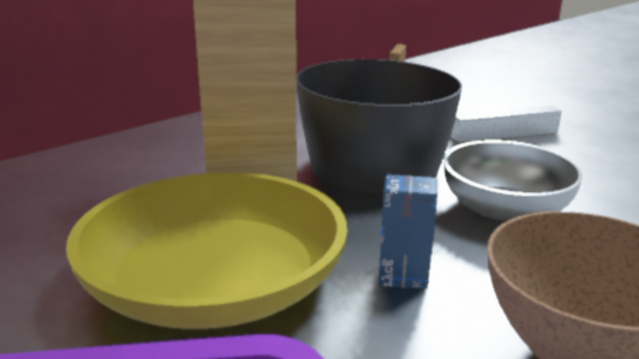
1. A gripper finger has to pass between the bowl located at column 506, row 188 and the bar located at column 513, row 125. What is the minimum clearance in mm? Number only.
67
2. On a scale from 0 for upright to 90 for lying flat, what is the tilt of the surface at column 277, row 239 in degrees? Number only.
90
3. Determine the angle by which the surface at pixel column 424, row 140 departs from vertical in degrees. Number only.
9
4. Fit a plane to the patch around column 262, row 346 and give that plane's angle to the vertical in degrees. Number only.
89
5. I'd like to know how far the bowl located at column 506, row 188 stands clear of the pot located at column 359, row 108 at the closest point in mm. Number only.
7
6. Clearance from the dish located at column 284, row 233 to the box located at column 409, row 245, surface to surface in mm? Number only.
16
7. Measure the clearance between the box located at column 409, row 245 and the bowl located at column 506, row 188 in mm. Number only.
53
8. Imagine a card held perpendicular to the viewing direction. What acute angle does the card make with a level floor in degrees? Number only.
65
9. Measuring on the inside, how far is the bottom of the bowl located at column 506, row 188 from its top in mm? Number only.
25
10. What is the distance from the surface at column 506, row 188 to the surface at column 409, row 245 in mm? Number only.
136
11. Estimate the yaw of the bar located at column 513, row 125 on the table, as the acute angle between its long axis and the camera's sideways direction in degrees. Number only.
16
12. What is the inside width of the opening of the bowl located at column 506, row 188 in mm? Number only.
78
